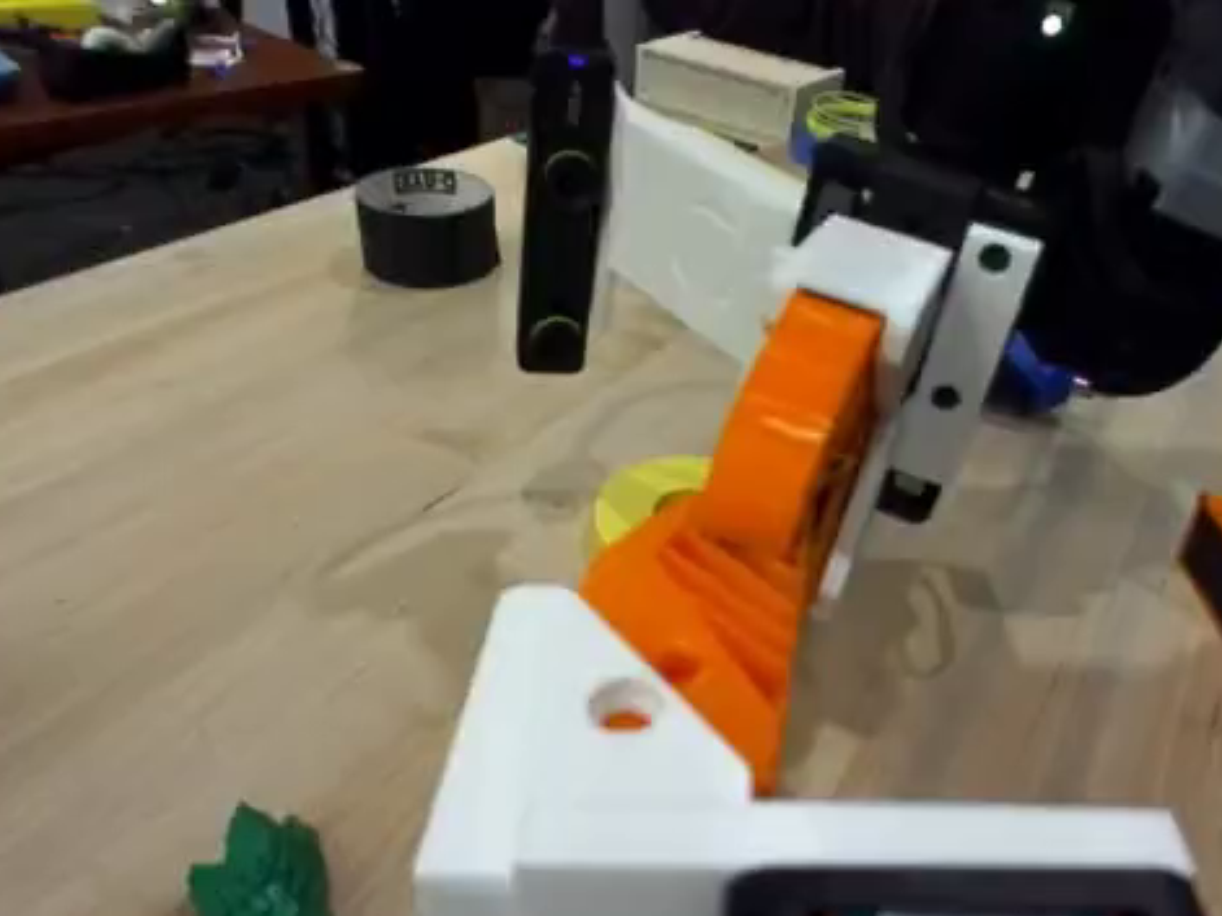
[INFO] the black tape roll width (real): 7.9 cm
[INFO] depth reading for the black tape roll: 59.2 cm
